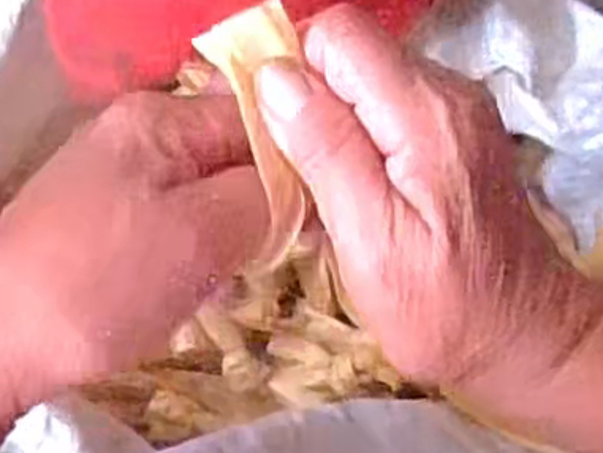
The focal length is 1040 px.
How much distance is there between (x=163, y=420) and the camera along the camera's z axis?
467 mm

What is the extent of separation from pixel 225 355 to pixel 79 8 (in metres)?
0.18

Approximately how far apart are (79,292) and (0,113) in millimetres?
195

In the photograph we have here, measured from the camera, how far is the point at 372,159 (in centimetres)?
27.2

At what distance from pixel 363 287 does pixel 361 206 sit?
0.02 metres

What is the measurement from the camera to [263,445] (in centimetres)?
39.1

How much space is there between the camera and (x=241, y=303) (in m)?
0.48

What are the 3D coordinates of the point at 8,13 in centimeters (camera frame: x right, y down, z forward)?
(-12.0, -8.7, 42.3)

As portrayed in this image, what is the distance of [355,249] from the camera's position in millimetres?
273

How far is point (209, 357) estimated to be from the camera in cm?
47.6

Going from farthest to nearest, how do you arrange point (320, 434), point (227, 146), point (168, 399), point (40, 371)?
point (168, 399)
point (320, 434)
point (227, 146)
point (40, 371)

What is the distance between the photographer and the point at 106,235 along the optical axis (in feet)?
0.86

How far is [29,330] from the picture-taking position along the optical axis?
10.03 inches

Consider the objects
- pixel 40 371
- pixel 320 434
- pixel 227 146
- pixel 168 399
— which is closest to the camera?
pixel 40 371

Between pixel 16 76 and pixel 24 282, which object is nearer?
pixel 24 282

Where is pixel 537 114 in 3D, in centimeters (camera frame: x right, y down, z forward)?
(9.8, -4.6, 43.7)

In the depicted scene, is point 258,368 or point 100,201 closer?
point 100,201

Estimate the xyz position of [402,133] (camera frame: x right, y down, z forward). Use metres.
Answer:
(0.026, -0.024, 0.267)

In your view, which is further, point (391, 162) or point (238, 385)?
point (238, 385)

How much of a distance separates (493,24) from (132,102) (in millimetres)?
204

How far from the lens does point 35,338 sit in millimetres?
255

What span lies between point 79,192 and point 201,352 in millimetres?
218

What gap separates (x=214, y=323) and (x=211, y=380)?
0.085ft
